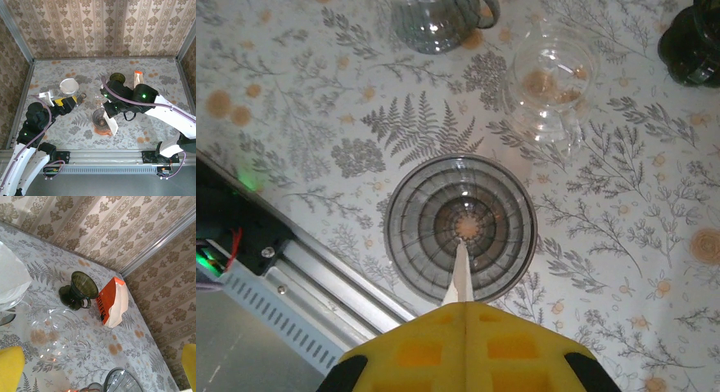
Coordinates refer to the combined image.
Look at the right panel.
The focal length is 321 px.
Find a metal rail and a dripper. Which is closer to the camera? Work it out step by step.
Metal rail: at (294, 278), depth ~ 40.7 cm
Dripper: at (417, 232), depth ~ 23.8 cm
Compare the depths: 23.8 < 40.7
Closer to the camera: dripper
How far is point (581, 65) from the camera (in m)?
0.378
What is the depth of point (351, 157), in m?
0.408
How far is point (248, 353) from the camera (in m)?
0.411
